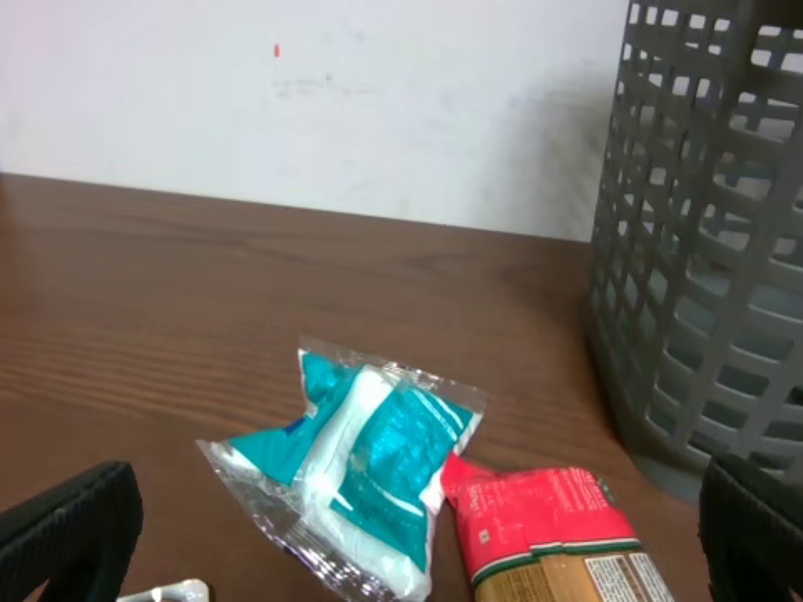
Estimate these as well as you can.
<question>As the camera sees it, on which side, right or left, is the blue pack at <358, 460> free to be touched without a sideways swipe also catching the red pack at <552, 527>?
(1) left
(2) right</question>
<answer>1</answer>
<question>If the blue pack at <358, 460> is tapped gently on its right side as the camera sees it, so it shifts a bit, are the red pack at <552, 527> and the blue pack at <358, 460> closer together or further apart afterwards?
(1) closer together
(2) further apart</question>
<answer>2</answer>
